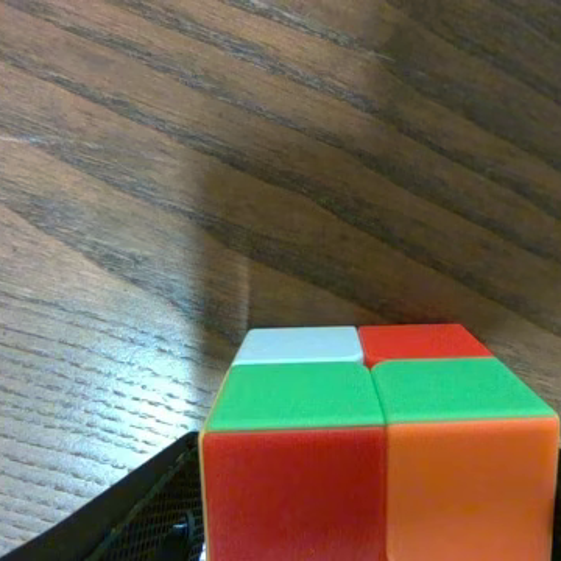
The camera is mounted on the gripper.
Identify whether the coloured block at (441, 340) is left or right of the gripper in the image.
Right, judging by the image.

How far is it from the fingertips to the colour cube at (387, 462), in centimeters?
I estimate 2.6 cm.

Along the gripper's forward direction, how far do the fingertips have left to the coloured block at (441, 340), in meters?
Approximately 0.020 m.

